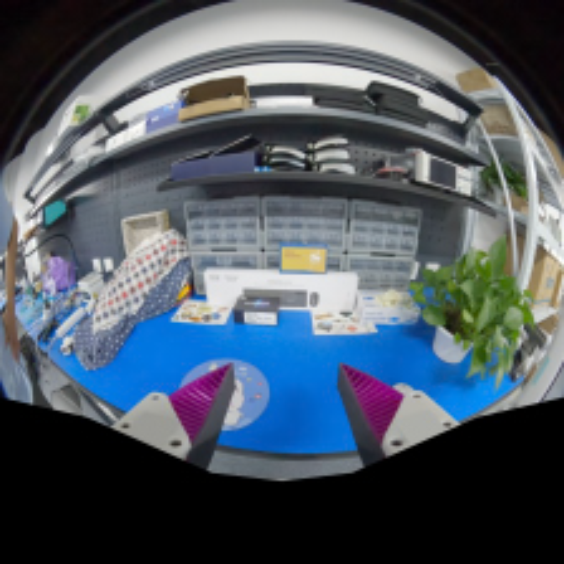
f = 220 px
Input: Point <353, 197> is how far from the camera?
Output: 797mm, roughly.
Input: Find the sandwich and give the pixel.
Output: I'd need a view that shows the sandwich, and this one doesn't.
